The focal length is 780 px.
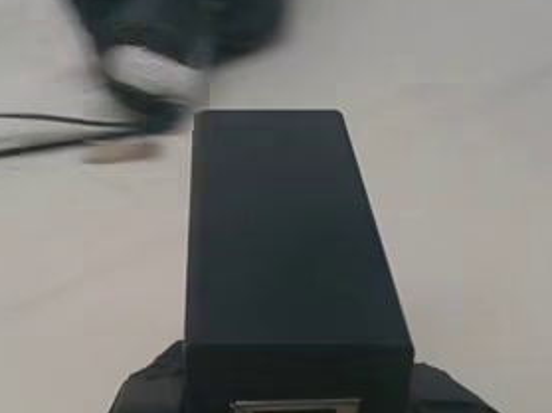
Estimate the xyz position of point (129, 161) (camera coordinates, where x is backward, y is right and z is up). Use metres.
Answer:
(-0.267, -0.050, 0.015)

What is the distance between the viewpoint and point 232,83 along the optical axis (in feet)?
1.017

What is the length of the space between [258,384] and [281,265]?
0.014m

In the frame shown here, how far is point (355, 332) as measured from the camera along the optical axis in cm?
6.8

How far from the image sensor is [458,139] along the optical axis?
0.897ft

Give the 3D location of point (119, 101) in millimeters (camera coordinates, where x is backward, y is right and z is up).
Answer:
(-294, -58, 38)

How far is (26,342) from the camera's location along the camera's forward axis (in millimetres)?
195

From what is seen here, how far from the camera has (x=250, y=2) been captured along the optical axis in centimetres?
30.8

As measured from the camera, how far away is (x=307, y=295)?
0.073 m

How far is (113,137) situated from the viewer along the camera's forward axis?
0.280m

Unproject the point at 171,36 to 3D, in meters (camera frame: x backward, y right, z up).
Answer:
(-0.282, -0.037, 0.059)

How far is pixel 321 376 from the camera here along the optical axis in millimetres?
68

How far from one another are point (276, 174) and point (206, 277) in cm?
2.2

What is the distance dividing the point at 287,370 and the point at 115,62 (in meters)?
0.241

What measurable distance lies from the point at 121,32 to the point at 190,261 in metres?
0.225

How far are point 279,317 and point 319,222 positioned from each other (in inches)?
0.70

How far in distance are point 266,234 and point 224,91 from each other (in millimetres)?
230

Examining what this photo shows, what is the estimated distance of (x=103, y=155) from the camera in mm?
271
